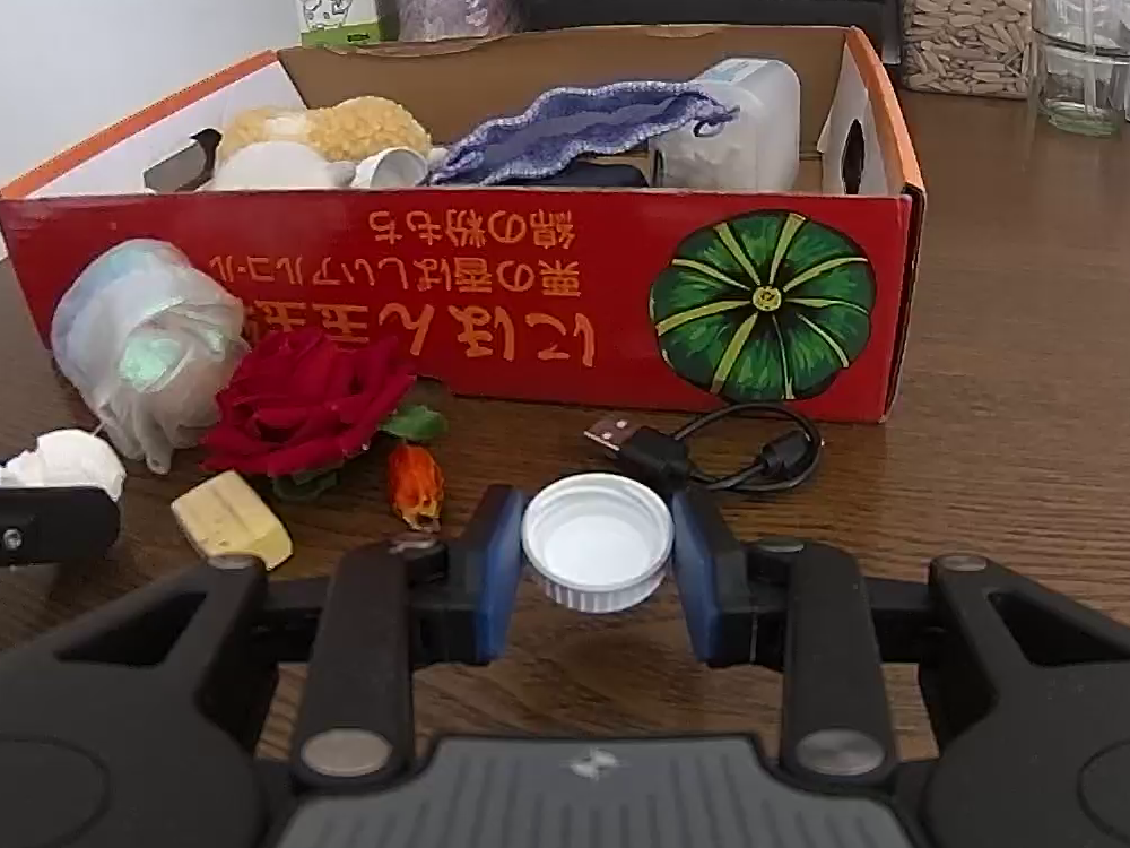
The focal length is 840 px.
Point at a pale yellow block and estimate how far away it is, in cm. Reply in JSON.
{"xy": [222, 513], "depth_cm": 19.6}
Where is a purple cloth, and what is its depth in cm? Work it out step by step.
Pixel: (567, 124)
Edges: (436, 167), (697, 87)
Span in pixels = √((697 − 436)² + (167 − 87)²) = 273 px
Physical span ≈ 8.3 cm
Distance from the camera = focal length × physical span ÷ span in pixels = 840 × 8.3 ÷ 273 = 25.5 cm
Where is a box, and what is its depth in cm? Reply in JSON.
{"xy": [617, 299], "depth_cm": 22.5}
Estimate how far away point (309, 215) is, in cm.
23.1
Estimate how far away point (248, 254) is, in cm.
24.4
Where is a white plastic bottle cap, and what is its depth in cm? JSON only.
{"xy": [592, 534], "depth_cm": 12.8}
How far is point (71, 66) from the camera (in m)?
0.896
